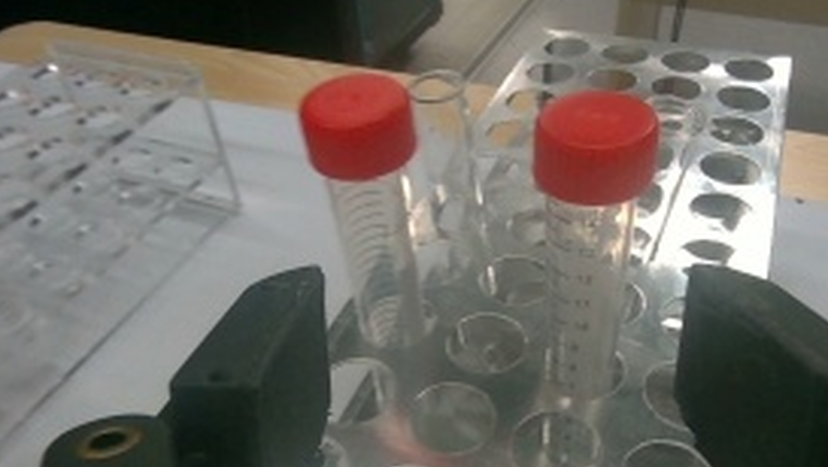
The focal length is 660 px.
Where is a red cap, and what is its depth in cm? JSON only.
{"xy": [599, 125], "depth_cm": 10.9}
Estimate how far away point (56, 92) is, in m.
0.26
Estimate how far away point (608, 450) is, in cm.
13.8
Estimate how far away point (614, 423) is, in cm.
14.3
